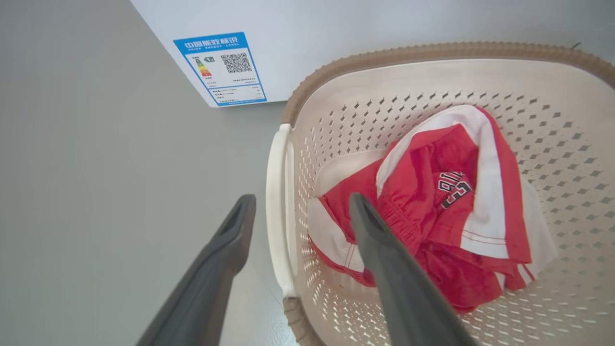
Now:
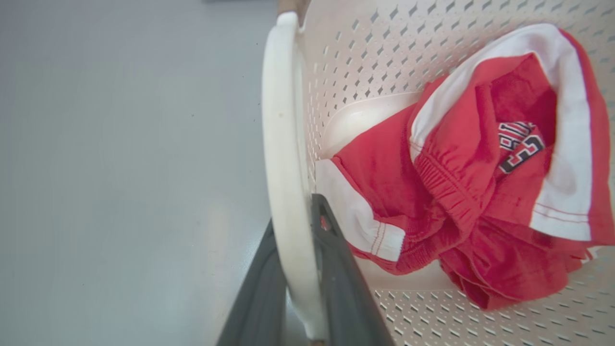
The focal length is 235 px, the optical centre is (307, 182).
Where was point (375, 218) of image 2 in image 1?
moved
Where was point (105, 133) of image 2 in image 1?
[101, 300]
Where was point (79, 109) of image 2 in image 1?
[76, 265]
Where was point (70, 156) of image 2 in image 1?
[63, 327]
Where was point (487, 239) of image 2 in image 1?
moved
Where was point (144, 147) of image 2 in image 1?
[144, 321]
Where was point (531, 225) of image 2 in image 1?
moved
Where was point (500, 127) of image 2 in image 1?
moved
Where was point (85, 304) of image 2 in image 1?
out of view
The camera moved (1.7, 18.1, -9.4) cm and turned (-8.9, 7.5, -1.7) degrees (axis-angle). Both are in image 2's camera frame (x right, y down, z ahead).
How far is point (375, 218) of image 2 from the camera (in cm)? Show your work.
Match in image 1: it moved, so can't triangulate
Depth by eye ≈ 16.9 cm
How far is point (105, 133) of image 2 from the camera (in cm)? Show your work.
Match in image 1: (101, 300)
Lens distortion: too large to triangulate
Depth by eye ≈ 36.9 cm
